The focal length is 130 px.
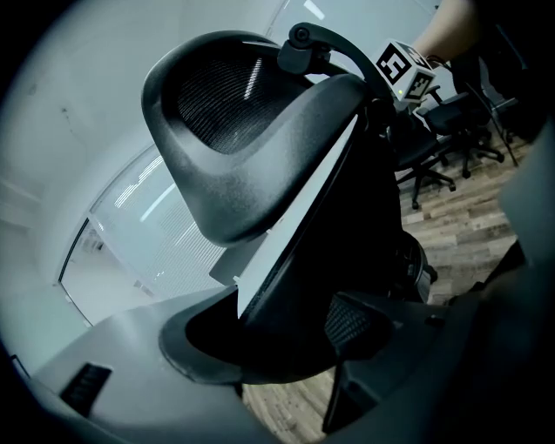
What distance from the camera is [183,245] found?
1.016 meters

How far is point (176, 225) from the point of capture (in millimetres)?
1023

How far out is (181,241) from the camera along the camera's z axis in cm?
101.5

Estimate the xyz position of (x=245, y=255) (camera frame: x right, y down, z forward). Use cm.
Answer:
(-31.0, 32.4, 122.5)

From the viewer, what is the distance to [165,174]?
41.47 inches

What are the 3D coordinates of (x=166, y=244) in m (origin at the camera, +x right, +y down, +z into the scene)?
(-0.976, 0.197, 0.954)

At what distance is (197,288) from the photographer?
98.4 centimetres

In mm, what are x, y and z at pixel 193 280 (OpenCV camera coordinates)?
(-735, 518, 988)

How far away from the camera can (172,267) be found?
3.058 ft

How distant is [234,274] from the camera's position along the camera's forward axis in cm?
114.5

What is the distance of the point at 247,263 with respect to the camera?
1.215m

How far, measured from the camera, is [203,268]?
1047 mm
